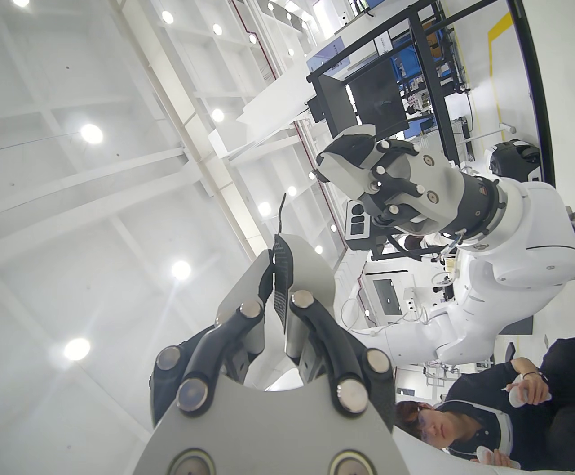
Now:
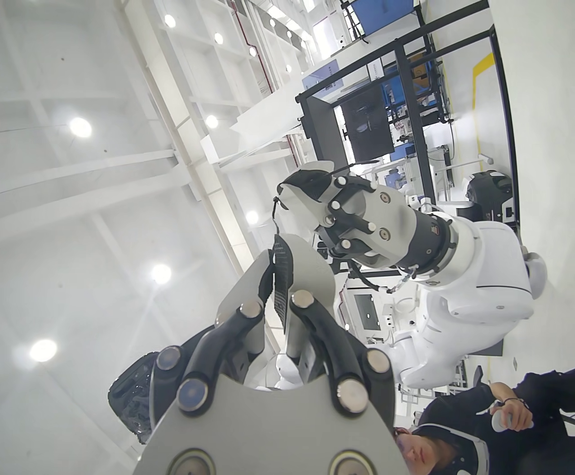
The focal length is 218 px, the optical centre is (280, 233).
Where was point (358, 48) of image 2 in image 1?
[363, 22]
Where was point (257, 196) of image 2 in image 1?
[268, 187]
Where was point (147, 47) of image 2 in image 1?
[147, 46]
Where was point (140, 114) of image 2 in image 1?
[147, 114]
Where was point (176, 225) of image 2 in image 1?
[192, 222]
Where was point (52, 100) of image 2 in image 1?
[61, 109]
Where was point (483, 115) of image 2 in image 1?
[502, 82]
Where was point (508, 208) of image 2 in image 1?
[535, 180]
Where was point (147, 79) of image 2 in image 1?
[151, 79]
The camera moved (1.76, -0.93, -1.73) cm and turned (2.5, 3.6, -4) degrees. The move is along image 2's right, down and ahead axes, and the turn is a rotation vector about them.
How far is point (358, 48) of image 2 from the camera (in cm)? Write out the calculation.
Match in image 1: (363, 22)
Lens distortion: too large to triangulate
Estimated depth ≈ 301.0 cm
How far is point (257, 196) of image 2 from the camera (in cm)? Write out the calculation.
Match in image 1: (268, 187)
Lens distortion: small
Corrected for the turn = (268, 187) rotated by (-2.5, -3.6, 4) degrees = (257, 195)
Shift in y = 195 - 196 = -1 px, too small to triangulate
Estimated depth ≈ 386.0 cm
